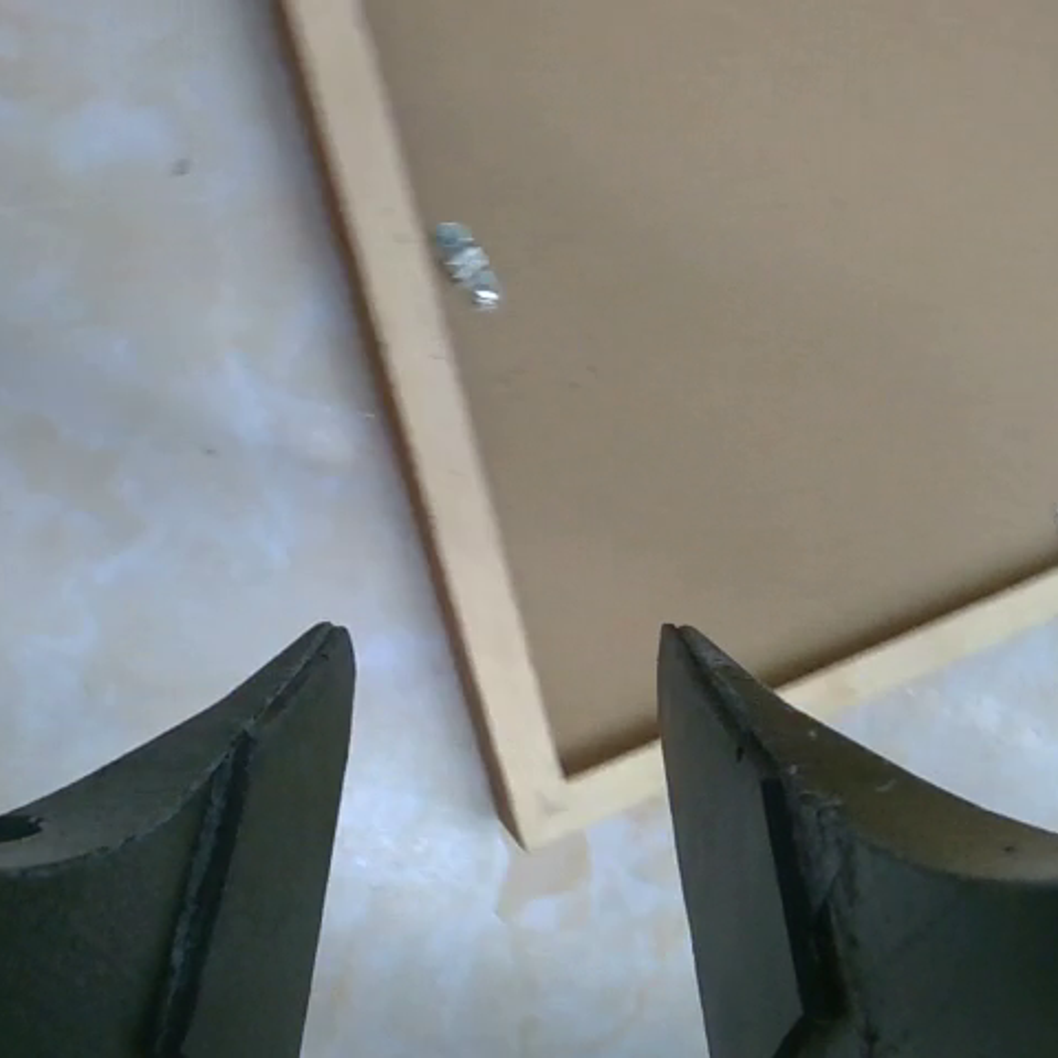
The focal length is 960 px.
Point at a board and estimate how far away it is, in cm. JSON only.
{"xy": [926, 258], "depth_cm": 27.7}
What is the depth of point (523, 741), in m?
0.247
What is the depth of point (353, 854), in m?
0.251
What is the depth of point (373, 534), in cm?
24.0
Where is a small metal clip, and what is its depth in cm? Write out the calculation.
Pixel: (459, 254)
Opposite edges: (441, 226), (494, 306)
Apparent size = sqrt((494 - 441)^2 + (306 - 226)^2) = 96 px
Real size ≈ 2.3 cm
Distance from the camera = focal length * real size / apparent size = 960 * 2.3 / 96 = 23.0 cm
